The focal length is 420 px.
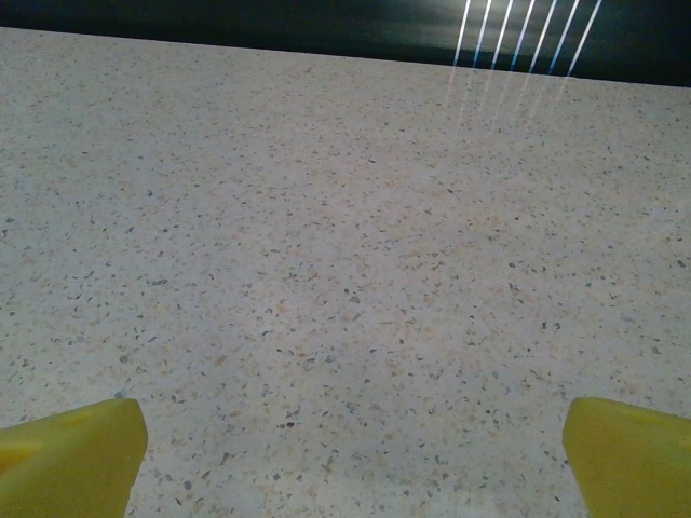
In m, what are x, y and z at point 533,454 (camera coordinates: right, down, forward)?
(0.075, 0.077, 0.169)

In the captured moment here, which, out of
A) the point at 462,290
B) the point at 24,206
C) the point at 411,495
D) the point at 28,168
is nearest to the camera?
the point at 411,495

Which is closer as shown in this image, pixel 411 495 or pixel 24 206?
pixel 411 495

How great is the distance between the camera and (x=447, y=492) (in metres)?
0.159

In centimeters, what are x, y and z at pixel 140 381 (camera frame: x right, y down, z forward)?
(-9.0, 5.2, 18.3)

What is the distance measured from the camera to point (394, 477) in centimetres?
16.2

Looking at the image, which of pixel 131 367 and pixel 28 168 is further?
pixel 28 168

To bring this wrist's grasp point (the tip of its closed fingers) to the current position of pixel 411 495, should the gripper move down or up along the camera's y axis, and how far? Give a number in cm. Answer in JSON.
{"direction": "down", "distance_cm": 5.3}

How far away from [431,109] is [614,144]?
14.1cm

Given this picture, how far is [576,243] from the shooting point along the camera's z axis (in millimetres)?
248

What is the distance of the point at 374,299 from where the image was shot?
21.7 centimetres

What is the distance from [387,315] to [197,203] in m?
0.138

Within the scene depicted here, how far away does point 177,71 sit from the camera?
1.214 feet

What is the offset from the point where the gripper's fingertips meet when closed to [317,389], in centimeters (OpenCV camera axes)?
(-1.4, 2.0, 9.1)

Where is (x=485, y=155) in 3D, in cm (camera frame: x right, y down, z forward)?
(9.9, -7.7, 30.2)

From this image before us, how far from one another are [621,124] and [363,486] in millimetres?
341

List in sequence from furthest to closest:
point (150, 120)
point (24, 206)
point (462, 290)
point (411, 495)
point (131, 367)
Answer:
1. point (150, 120)
2. point (24, 206)
3. point (462, 290)
4. point (131, 367)
5. point (411, 495)

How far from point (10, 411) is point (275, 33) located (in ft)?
1.274

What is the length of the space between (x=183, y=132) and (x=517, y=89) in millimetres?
283

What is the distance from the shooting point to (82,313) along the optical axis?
0.673 ft

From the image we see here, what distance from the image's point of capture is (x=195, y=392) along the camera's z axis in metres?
0.181

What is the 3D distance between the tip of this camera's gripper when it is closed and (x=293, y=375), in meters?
0.099

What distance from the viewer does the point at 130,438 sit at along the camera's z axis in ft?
0.294

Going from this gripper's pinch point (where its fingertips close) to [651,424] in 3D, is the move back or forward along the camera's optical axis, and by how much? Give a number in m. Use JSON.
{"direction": "back", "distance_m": 0.018}

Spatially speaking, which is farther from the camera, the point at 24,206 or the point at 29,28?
the point at 29,28

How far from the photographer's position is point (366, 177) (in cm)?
28.1

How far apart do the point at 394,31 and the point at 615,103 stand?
20.9cm
